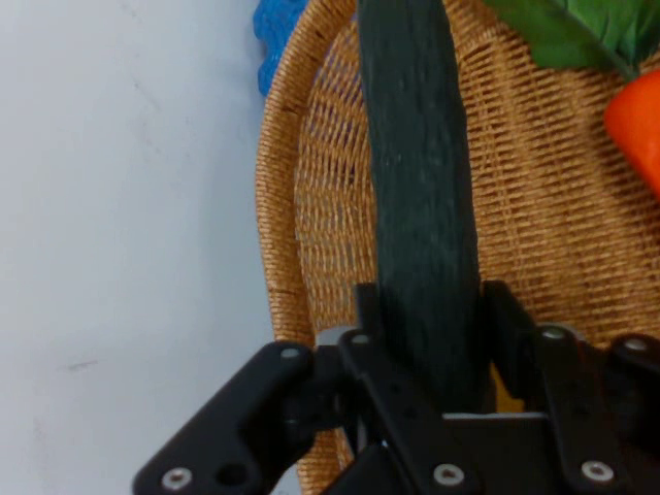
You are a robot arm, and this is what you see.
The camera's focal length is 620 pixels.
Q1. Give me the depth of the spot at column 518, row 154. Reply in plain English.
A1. Around 0.314 m.

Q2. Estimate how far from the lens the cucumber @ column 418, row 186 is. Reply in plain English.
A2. 0.172 m from the camera.

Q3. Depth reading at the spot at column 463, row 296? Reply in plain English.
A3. About 0.170 m.

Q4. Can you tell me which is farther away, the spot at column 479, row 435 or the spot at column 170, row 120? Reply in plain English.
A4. The spot at column 170, row 120 is deeper.

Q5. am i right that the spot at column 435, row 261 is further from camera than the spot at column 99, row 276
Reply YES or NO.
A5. NO

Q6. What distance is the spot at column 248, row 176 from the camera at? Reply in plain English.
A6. 0.439 m or so.

